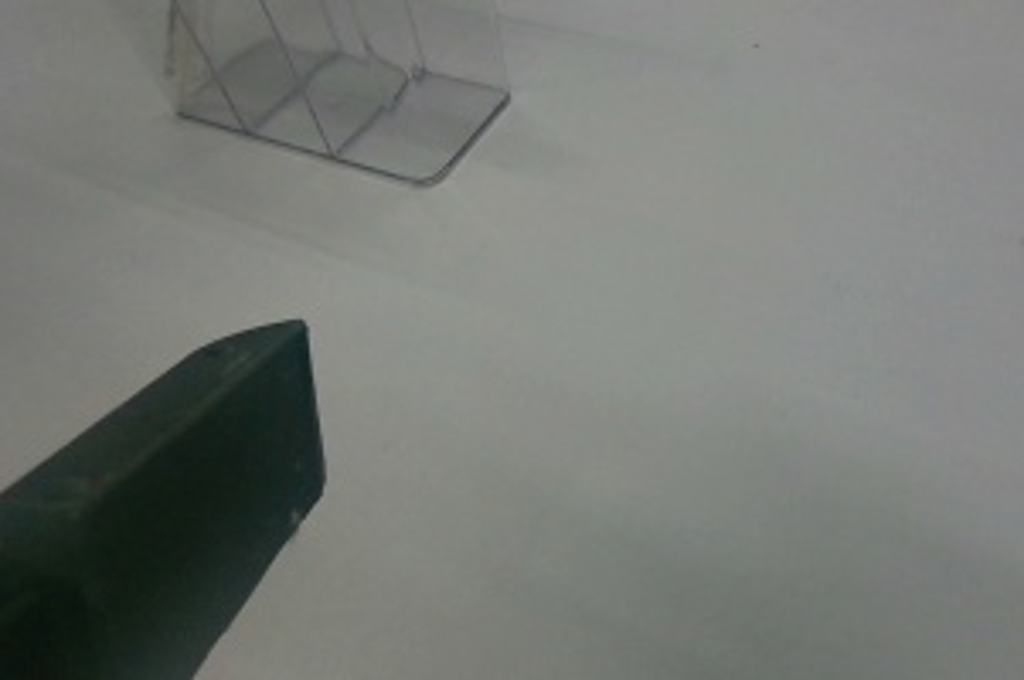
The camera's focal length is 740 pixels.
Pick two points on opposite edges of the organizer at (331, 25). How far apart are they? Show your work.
Physical size ≈ 11.0 cm
Edges: (164, 37), (498, 37)
Size in the image = 498 − 164 = 334 px
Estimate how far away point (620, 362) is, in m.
0.201
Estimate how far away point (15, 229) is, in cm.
24.8
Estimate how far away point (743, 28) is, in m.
0.299
